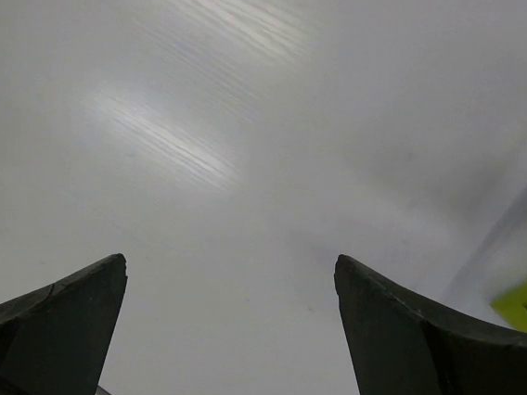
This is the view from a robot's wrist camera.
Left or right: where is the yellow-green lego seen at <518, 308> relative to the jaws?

right

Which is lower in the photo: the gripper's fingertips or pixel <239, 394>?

pixel <239, 394>

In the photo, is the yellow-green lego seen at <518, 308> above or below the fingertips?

below

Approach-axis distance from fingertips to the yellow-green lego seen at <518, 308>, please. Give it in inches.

1.4 inches

